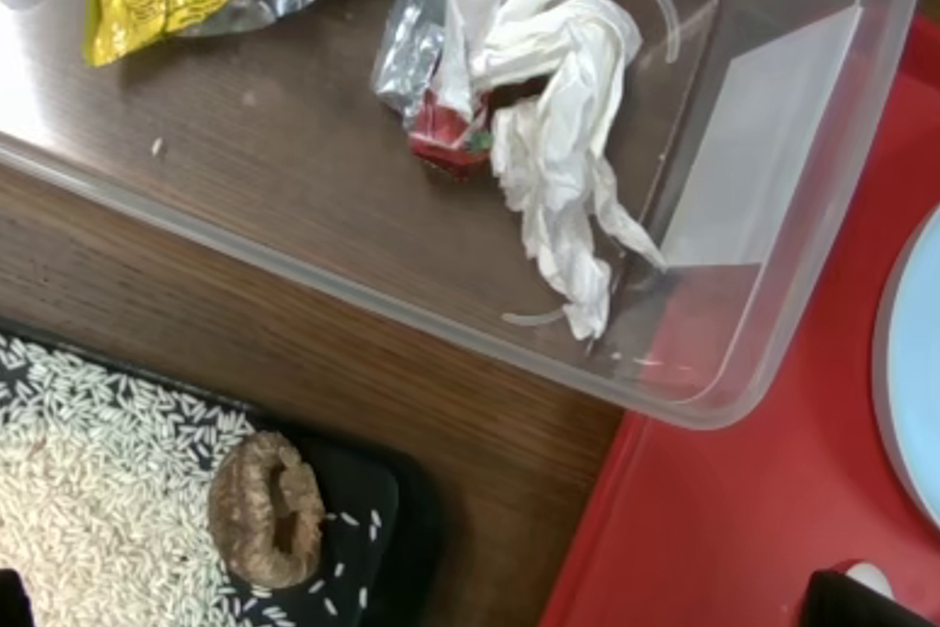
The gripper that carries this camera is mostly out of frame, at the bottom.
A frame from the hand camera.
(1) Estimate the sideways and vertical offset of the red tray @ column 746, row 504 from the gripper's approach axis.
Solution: 5.0 inches right and 4.9 inches down
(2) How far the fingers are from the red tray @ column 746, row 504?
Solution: ~9.9 inches
